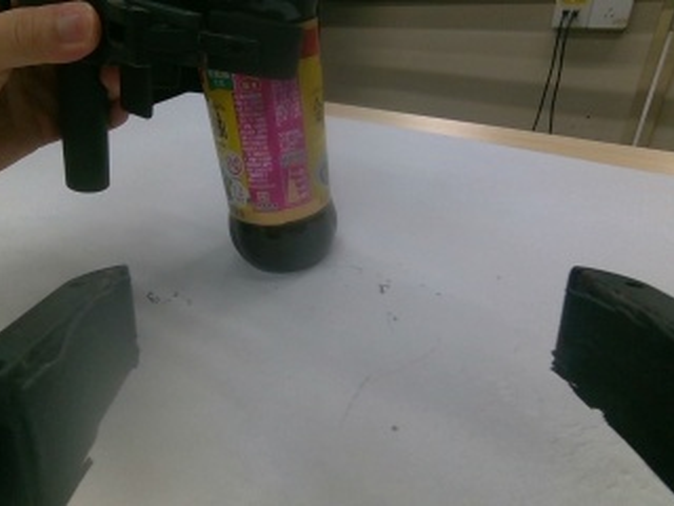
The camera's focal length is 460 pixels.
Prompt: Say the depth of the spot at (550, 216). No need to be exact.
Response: 31 cm.

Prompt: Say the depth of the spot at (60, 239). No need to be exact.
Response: 32 cm.

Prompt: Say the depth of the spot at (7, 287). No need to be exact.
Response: 27 cm.

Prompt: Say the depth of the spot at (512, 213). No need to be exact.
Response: 31 cm.

